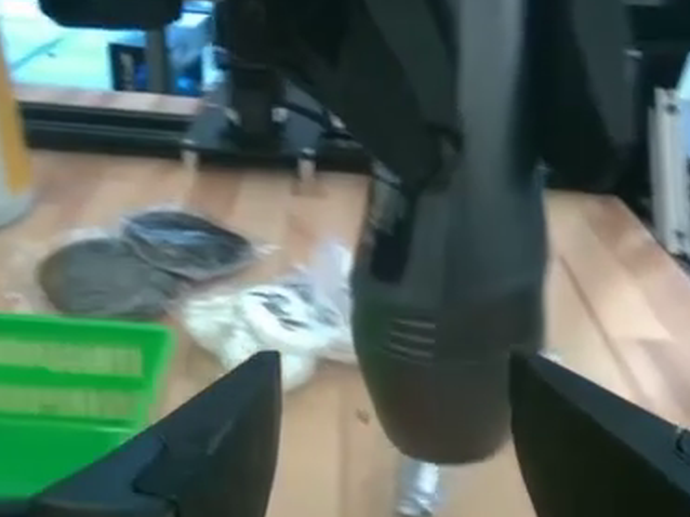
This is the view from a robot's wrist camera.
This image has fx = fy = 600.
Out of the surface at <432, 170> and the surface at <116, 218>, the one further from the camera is the surface at <116, 218>.
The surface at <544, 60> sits 0.11 m from the camera.
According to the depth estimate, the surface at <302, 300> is 0.35 m from the camera.
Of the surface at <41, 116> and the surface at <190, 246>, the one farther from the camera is the surface at <41, 116>.
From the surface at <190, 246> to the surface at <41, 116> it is 0.29 m.
